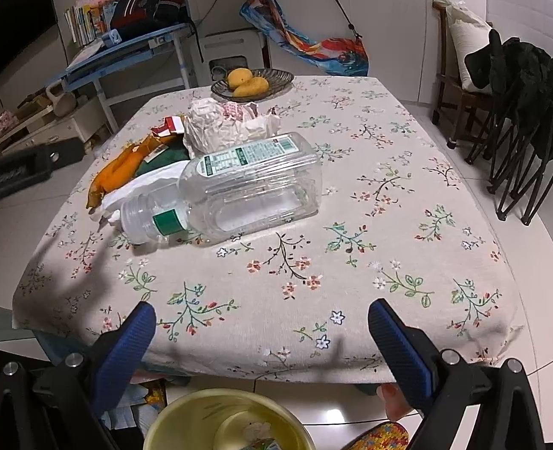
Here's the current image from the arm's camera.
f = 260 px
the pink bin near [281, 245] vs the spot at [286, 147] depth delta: no pink bin visible
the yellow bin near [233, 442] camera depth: 15.3 inches
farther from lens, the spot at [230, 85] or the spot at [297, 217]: the spot at [230, 85]
